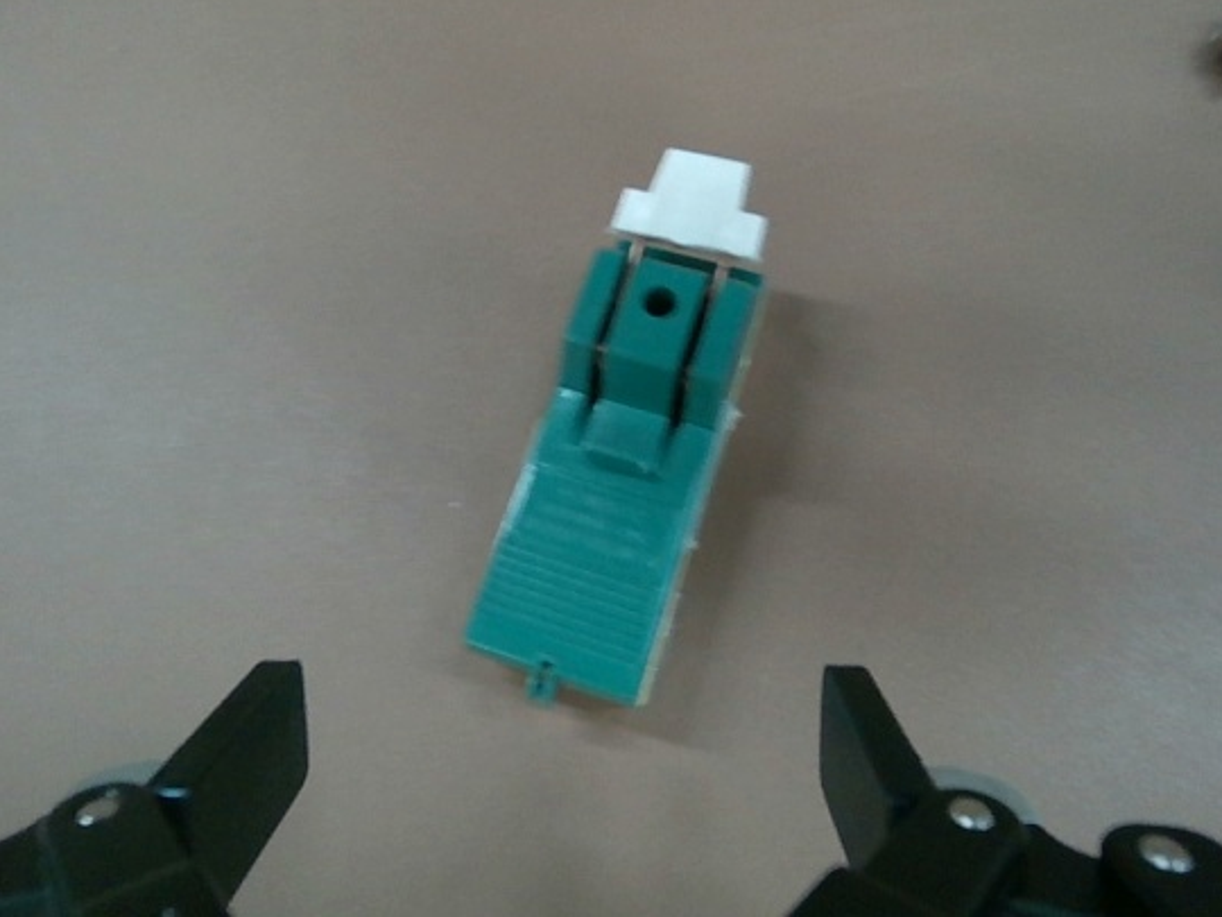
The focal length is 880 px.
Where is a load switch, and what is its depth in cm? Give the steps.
Position in the image: (623, 487)
Opposite edges: (544, 700), (725, 159)
Size in pixels = √((725 - 544)² + (700 - 159)²) = 570 px
Real size ≈ 14.0 cm
Depth = focal length · real size / size in pixels = 880 · 14.0 / 570 = 21.6 cm
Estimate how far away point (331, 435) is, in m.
0.257
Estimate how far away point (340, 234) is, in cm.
28.5
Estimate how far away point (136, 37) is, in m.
0.325
